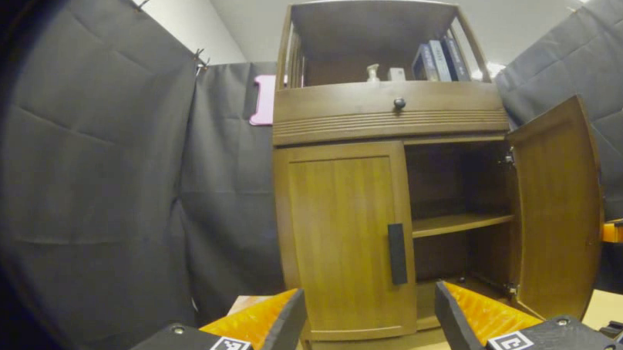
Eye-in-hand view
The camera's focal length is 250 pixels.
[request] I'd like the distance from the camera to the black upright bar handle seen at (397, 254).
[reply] 0.460 metres.
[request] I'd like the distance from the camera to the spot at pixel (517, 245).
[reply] 0.412 metres.
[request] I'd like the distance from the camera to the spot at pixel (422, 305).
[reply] 0.591 metres.
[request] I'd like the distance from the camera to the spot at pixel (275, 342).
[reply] 0.093 metres.
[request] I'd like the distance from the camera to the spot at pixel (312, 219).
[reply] 0.520 metres.
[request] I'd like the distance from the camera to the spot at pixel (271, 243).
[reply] 1.139 metres.
